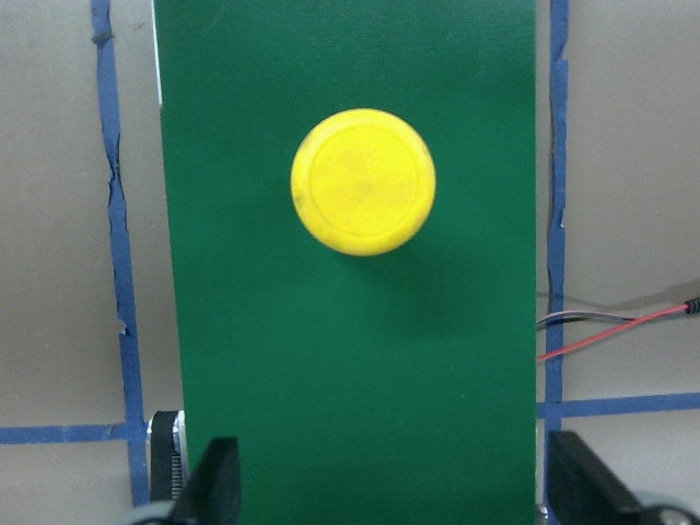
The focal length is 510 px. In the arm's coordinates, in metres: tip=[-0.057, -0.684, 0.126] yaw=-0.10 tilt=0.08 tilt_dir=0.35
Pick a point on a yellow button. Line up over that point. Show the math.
Yellow button: pixel (363, 170)
Where the gripper would land: (370, 388)
Gap right in the image ≈ -0.006 m
Gap up in the image ≈ 0.087 m
Image right, in the arm's axes = (cos(yaw), sin(yaw)) = (cos(-0.10), sin(-0.10)) = (0.995, -0.100)
Image up, in the arm's axes = (-sin(yaw), cos(yaw)) = (0.100, 0.995)
Move = gap right × image right + gap up × image up = -0.006 × (0.995, -0.100) + 0.087 × (0.100, 0.995) = (0.003, 0.087) m
Goal = tip + move = (-0.057, -0.684) + (0.003, 0.087) = (-0.054, -0.597) m
Length of the move = √(0.003² + 0.087²) = 0.087 m
Lined up before the move (within 0.02 m)? 0.087 ≥ 0.02, so no
